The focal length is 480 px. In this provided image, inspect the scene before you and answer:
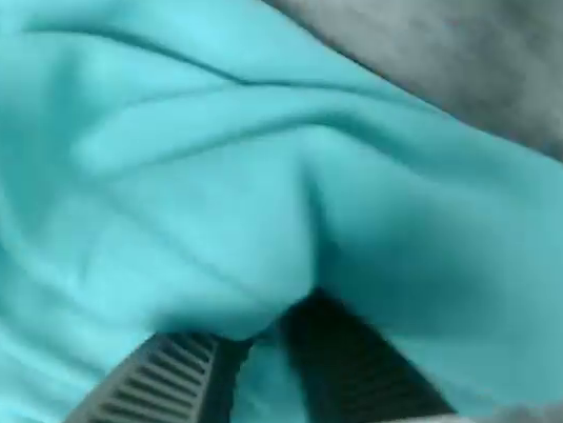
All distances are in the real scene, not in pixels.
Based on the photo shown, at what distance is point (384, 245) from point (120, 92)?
0.08m

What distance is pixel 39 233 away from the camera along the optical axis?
0.13m

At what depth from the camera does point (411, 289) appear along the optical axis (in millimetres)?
117

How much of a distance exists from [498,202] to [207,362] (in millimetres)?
74

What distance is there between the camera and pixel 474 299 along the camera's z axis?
114 millimetres

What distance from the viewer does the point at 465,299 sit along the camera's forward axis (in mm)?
114

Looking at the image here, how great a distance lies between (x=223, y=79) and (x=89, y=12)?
0.131 ft

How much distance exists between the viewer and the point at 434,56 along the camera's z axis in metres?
0.12

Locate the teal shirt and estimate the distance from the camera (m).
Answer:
[270, 163], 0.114 m

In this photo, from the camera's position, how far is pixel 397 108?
11.2 cm

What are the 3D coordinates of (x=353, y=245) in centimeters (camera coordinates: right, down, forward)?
(1.8, 0.8, 11.8)

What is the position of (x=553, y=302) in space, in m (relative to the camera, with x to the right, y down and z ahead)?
(0.063, 0.021, 0.111)

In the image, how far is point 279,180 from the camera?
11.3cm

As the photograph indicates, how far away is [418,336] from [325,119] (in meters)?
0.06

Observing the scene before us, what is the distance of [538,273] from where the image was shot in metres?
0.11
